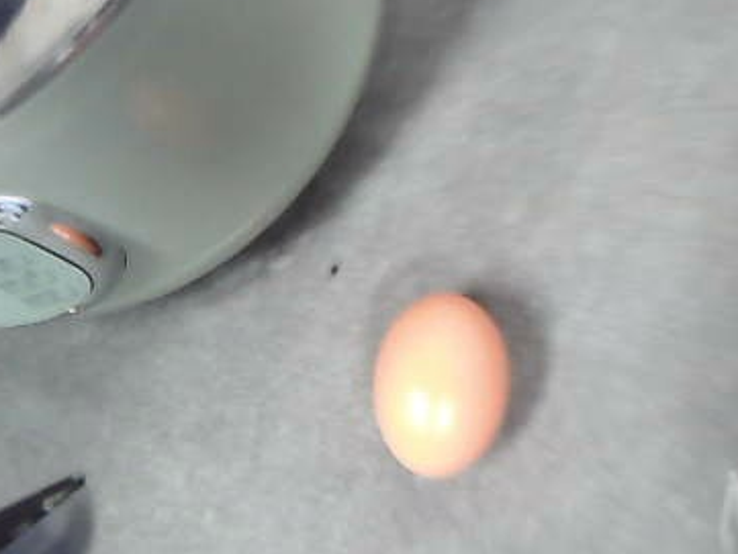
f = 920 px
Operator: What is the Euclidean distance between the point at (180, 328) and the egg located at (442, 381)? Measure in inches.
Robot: around 4.9 inches
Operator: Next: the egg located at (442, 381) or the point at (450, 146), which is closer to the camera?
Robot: the egg located at (442, 381)
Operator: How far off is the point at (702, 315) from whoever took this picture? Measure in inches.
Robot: around 11.6 inches
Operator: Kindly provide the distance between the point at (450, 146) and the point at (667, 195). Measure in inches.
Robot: around 3.2 inches
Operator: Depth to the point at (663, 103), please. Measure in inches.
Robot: around 12.7 inches
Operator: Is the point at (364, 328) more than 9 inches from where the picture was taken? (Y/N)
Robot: Y
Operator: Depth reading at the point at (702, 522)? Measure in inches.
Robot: around 10.9 inches
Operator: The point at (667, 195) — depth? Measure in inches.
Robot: around 12.3 inches
